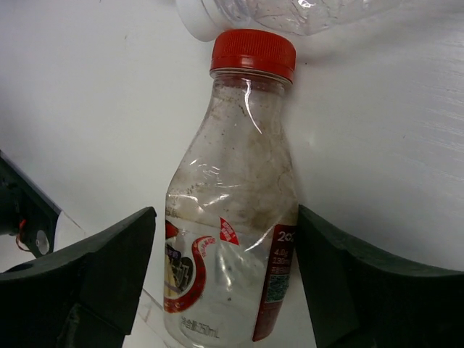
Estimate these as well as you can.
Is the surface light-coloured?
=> Yes, it is
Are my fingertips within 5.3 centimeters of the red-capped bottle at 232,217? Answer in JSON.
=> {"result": true}
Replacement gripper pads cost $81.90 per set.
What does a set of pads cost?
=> A set of pads costs $81.90.
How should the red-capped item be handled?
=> Gently, without crushing it
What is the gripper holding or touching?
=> A clear bottle with a red cap is between its dark fingers.
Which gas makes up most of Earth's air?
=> Nitrogen
